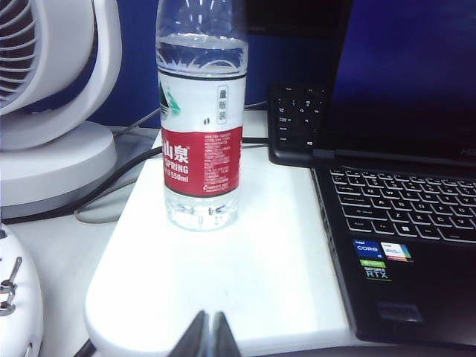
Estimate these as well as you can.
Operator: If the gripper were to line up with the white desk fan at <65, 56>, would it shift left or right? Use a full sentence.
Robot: To bring the tool in line with the white desk fan at <65, 56>, nudge it left.
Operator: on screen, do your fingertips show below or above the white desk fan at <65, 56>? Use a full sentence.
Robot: The fingertips appear below the white desk fan at <65, 56> in the photo.
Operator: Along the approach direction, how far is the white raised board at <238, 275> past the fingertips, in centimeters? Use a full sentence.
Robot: The approach depth from the fingertips to the white raised board at <238, 275> is about 11.2 cm.
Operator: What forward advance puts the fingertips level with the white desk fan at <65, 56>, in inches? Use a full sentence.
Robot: Projected onto the approach axis, the distance from the fingertips to the white desk fan at <65, 56> comes to 11.2 in.
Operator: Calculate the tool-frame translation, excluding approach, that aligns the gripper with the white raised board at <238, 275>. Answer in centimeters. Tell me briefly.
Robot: Shift 0.4 cm to the right and 9.7 cm down.
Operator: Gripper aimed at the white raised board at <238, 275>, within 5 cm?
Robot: Nope.
